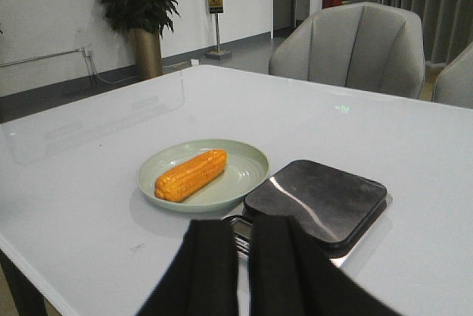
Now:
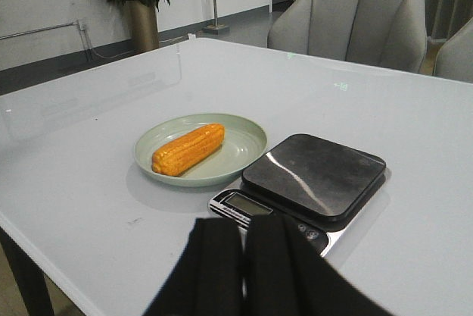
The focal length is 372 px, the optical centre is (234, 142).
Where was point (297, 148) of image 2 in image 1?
[298, 173]
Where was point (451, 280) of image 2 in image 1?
[455, 307]
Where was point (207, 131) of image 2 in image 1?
[210, 157]
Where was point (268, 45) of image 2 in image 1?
[269, 71]
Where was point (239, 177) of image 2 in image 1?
[241, 203]
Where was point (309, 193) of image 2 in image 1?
[311, 219]
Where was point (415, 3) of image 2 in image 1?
[412, 31]
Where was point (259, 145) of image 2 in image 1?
[261, 171]
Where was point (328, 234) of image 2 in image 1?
[331, 261]
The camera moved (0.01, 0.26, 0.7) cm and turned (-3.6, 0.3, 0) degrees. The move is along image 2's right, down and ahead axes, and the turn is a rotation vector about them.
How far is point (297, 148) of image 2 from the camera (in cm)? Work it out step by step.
Match in image 1: (298, 173)
Lens distortion: small
Corrected for the turn = (298, 173) rotated by (3.6, -0.3, 0) degrees = (296, 150)
Shift in y = 150 - 148 = 2 px, too small to triangulate
Depth: about 50.1 cm
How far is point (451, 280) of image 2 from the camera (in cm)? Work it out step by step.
Match in image 1: (455, 307)
Lens distortion: small
Corrected for the turn = (455, 307) rotated by (3.6, -0.3, 0) degrees = (447, 279)
Shift in x = 447 - 451 = -4 px, too small to triangulate
Depth: about 35.4 cm
